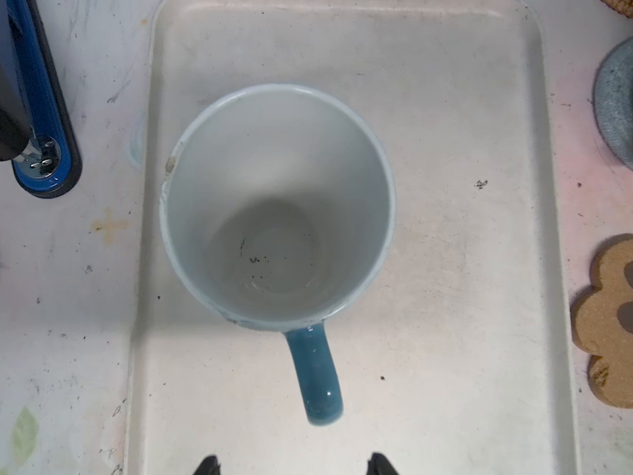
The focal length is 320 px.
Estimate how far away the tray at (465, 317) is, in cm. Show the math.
Real span ≈ 27.8 cm
Opposite edges: (140, 263), (559, 263)
Span in the image = 559 - 140 = 419 px
Distance from the camera = focal length * real span / span in the image = 320 * 27.8 / 419 = 21.2 cm
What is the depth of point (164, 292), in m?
0.21
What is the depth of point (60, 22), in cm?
23.4
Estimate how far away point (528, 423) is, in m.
0.20
